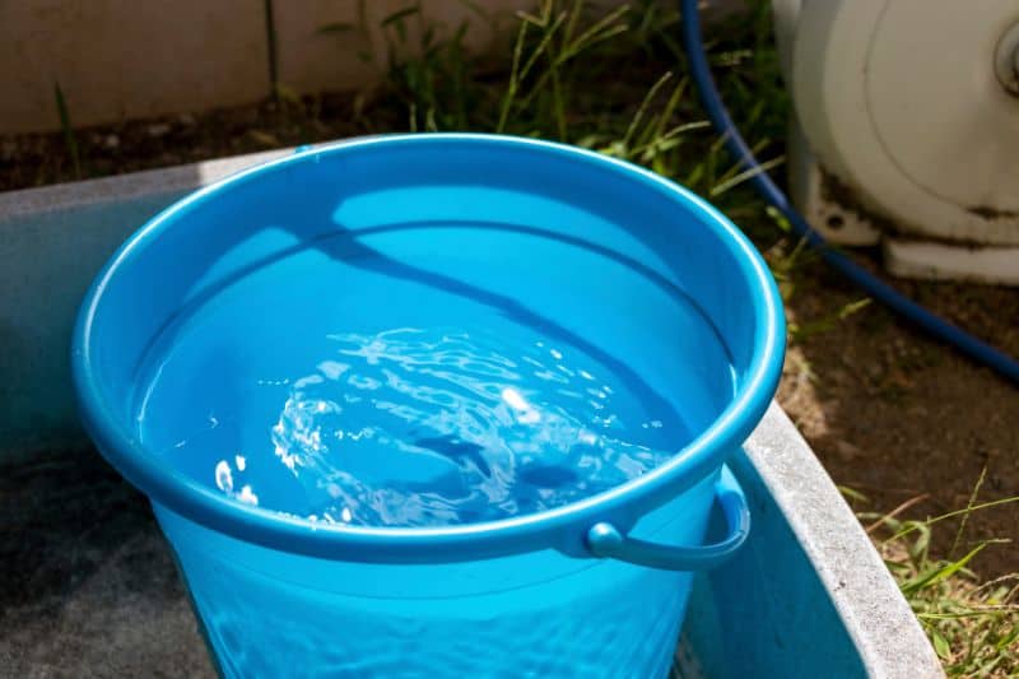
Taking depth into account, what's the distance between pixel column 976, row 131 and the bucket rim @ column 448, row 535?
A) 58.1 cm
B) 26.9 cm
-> A)
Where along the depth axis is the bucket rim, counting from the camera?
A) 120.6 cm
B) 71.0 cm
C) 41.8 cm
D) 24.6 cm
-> B)
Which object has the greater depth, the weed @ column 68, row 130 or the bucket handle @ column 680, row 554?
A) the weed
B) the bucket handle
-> A)
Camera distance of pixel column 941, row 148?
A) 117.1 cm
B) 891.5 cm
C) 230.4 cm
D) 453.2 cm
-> A)
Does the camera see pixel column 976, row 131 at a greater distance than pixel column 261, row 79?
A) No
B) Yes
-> A)
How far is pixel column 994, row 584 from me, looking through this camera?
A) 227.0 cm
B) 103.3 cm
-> B)
